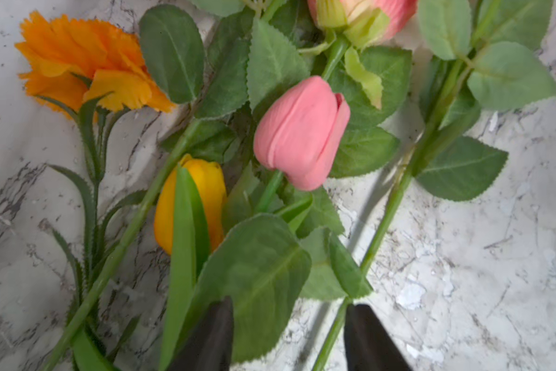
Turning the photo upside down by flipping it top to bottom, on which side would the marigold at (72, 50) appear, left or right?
left

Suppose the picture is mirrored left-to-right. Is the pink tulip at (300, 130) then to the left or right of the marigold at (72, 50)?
left

